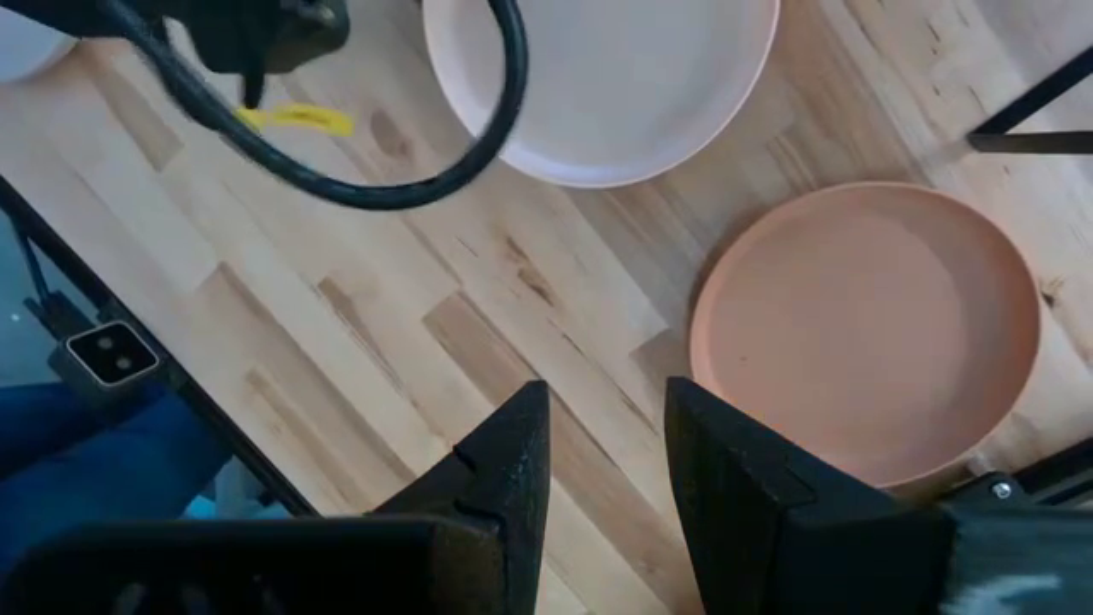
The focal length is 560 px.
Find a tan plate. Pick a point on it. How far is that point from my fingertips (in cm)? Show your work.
Where the fingertips would meet: pixel (611, 403), depth ~ 10.9 cm
Tan plate: pixel (866, 323), depth ~ 33.3 cm
Ahead = object depth - fingertip depth = 33.3 - 10.9 = 22.4 cm
Right of the fingertips ~ 17.5 cm
Down from the fingertips ~ -1.0 cm
Distance = sqrt(ahead**2 + right**2 + down**2) = sqrt(22.4**2 + 17.5**2 + (-1.0)**2) = 28.4 cm
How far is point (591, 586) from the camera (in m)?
0.42
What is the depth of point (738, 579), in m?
0.07
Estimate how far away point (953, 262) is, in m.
0.32
